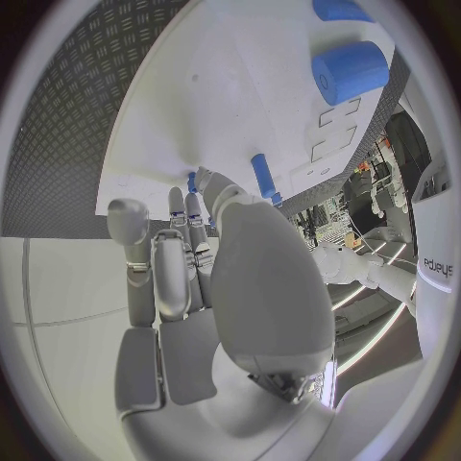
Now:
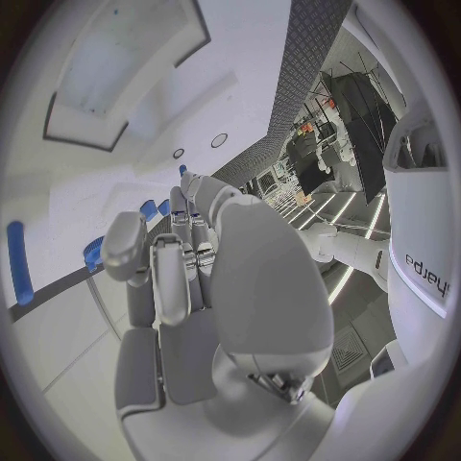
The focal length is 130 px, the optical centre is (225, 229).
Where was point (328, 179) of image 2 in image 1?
[381, 224]
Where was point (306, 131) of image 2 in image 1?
[363, 169]
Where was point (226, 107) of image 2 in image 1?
[335, 156]
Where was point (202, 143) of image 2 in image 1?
[318, 170]
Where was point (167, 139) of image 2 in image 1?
[312, 163]
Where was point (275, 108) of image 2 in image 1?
[351, 158]
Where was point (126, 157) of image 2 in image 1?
[298, 163]
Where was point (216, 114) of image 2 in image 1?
[331, 159]
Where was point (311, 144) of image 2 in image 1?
[367, 183]
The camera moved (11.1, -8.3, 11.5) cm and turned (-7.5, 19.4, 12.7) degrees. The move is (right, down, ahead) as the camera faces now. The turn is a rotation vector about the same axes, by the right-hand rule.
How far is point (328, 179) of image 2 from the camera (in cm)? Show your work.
Same point in image 1: (381, 224)
Lens distortion: too large to triangulate
Estimated depth ≈ 237.8 cm
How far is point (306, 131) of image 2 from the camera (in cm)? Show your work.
Same point in image 1: (363, 169)
Lens distortion: too large to triangulate
Estimated depth ≈ 130.4 cm
